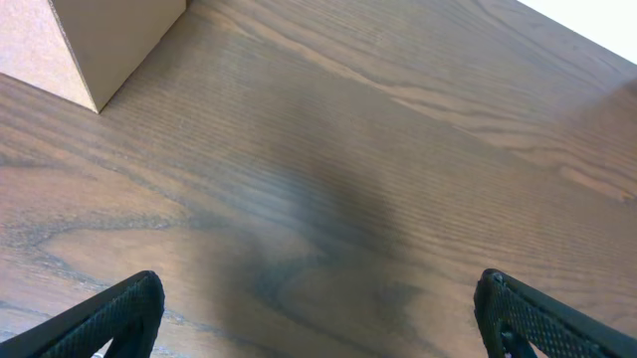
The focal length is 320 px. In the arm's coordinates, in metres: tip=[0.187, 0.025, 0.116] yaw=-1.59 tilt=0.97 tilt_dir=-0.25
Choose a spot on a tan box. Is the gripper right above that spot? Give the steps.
Tan box: at (76, 43)
Where the gripper would land: (250, 326)
Offset right in the picture ≈ -0.122 m
Offset up in the picture ≈ 0.135 m
Picture right, in the arm's axes = (cos(yaw), sin(yaw)) = (cos(-1.59), sin(-1.59)) = (-0.019, -1.000)
Picture up, in the arm's axes = (-sin(yaw), cos(yaw)) = (1.000, -0.019)
Move = offset right * picture right + offset up * picture up = -0.122 * (-0.019, -1.000) + 0.135 * (1.000, -0.019) = (0.137, 0.119) m
Goal = tip + move = (0.187, 0.025) + (0.137, 0.119) = (0.324, 0.144) m
Length of the move = sqrt(0.137^2 + 0.119^2) = 0.181 m
Lined up (within 0.02 m)? 0.181 >= 0.02, so no
